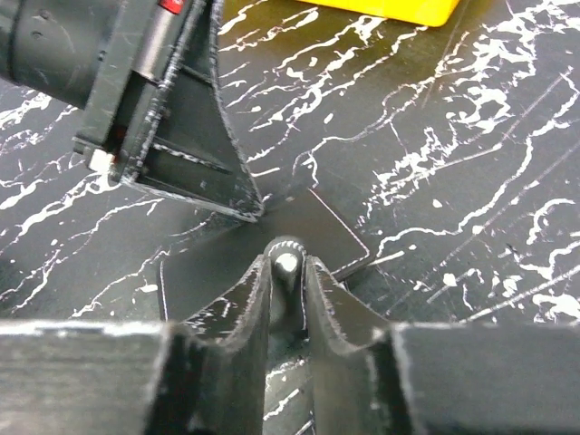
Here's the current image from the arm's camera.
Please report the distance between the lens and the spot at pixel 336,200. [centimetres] 22.7 cm.
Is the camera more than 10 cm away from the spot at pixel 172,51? Yep.
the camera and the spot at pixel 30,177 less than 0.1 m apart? Nope.
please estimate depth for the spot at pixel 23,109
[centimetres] Looks like 33.0 cm.
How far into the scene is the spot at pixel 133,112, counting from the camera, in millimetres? It's roughly 156 mm from the lens.
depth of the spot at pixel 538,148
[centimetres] I'd estimate 22.3 cm.
